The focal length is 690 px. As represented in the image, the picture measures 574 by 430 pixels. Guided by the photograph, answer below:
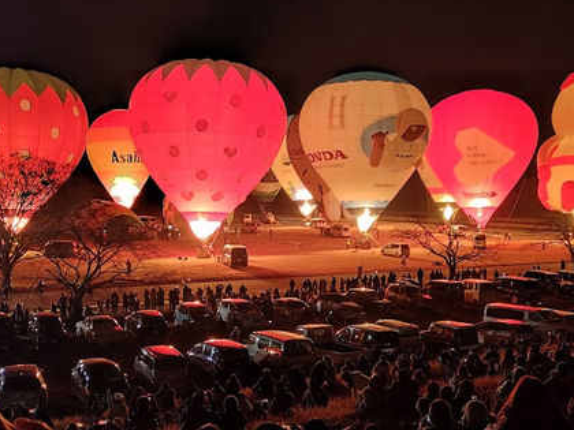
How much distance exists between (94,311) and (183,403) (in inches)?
573

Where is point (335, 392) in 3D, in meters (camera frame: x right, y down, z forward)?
(0.93, 3.39, 12.99)

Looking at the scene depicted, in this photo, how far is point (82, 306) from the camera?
24768mm

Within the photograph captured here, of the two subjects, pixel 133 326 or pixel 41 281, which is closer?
pixel 133 326

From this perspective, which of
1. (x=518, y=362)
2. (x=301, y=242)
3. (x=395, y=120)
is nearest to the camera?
(x=518, y=362)

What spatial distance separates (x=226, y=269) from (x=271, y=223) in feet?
106

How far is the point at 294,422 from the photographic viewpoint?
9.73 m

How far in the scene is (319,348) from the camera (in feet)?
58.6

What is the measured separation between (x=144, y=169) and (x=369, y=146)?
17.4 meters

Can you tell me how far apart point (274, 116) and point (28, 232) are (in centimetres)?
1110

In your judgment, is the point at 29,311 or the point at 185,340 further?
the point at 29,311

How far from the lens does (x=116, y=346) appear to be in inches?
759

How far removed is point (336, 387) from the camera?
1325 cm

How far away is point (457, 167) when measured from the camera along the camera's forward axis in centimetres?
3591

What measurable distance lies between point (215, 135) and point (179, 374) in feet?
41.8

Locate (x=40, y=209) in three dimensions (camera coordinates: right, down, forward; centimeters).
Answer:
(-1075, -23, 3027)

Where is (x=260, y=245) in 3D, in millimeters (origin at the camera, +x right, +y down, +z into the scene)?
(-1974, 2246, 51188)

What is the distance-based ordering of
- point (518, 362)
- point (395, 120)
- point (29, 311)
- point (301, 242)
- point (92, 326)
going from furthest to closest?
1. point (301, 242)
2. point (395, 120)
3. point (29, 311)
4. point (92, 326)
5. point (518, 362)

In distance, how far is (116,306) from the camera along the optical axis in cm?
2440

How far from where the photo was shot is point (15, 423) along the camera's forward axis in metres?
2.38

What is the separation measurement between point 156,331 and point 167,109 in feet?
30.0

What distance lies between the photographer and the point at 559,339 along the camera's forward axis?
1891cm
